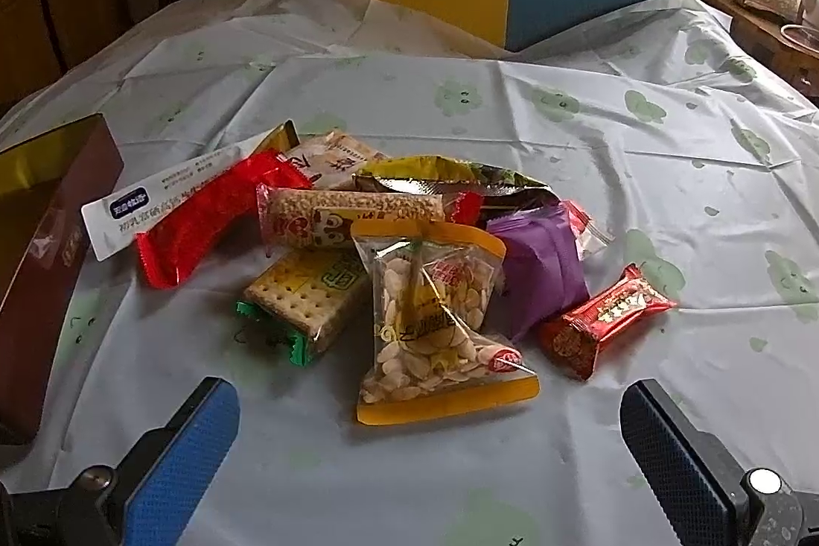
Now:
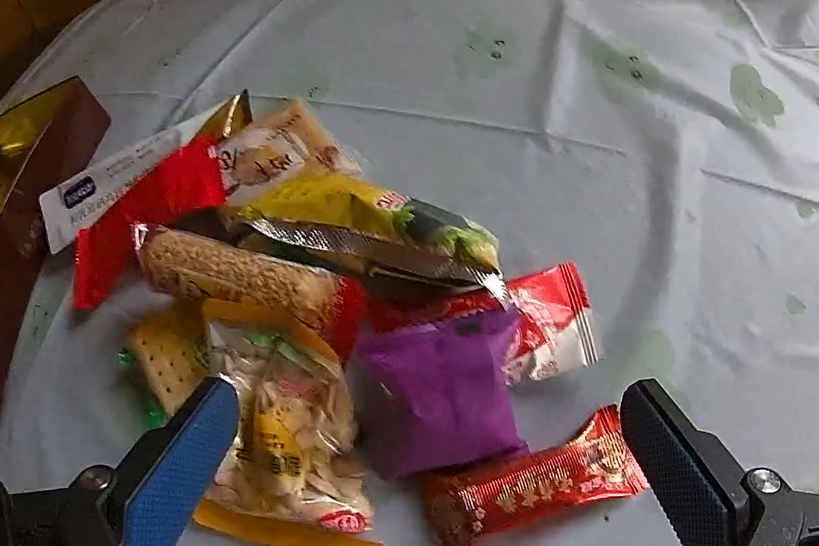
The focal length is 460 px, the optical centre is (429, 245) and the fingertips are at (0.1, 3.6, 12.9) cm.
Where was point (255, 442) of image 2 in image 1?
[420, 317]
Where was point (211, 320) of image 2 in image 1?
[358, 238]
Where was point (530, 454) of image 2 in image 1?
[600, 293]
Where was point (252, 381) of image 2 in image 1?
[403, 276]
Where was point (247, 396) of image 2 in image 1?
[401, 288]
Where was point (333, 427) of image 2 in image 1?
[476, 293]
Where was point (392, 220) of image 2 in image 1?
[470, 168]
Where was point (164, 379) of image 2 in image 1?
[300, 309]
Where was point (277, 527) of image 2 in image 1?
[446, 397]
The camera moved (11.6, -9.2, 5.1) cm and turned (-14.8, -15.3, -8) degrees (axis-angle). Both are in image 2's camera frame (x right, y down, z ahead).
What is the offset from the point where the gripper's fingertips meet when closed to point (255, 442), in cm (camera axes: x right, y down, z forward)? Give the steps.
Match in image 1: (420, 317)
Lens distortion: too large to triangulate
Estimated depth ≈ 14.9 cm
Right of the camera ≈ -6.4 cm
Down from the camera ≈ 7.2 cm
From the fingertips = (right, down, depth) − fingertips = (-6.4, 7.2, 14.9) − (0.1, 3.6, 12.9) = (-6.5, 3.6, 2.0) cm
Between the fingers? no
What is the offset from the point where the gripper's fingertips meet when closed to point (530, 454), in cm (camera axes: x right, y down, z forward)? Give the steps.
Match in image 1: (600, 293)
Lens distortion: large, but it has little effect on this depth
With the camera's turn undone = (600, 293) rotated by (14.8, 15.3, 8) degrees = (758, 208)
Disparity in y = 208 − 454 = -246 px
Pixels from centre = 208 − 245 = -37 px
Depth = (focal length × move down − pixels from centre × move ahead) ÷ disparity = (460 × (-9.2) − (-37) × 5.1) ÷ (-246) = (-4232 − (-188.7)) ÷ (-246) = -4043.3 ÷ (-246) = 16.4 cm
Right of the camera ≈ 4.0 cm
Down from the camera ≈ 8.2 cm
From the fingertips = (right, down, depth) − fingertips = (4.0, 8.2, 16.4) − (0.1, 3.6, 12.9) = (3.9, 4.6, 3.5) cm
Between the fingers? no
